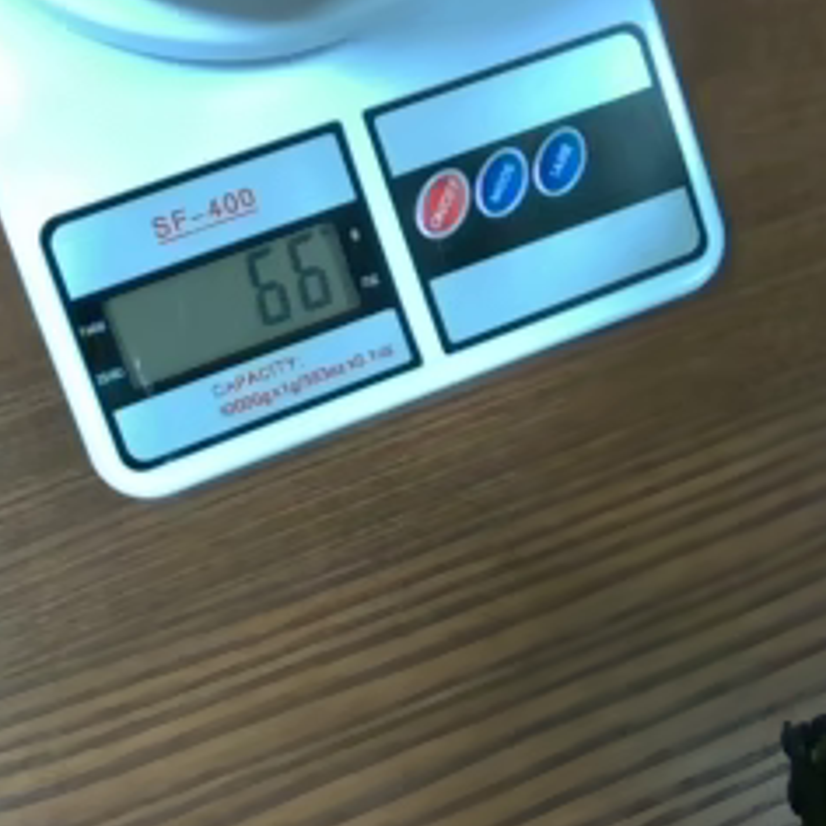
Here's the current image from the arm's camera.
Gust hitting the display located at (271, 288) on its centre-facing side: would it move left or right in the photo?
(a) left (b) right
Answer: a
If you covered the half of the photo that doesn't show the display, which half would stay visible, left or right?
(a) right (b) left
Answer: b
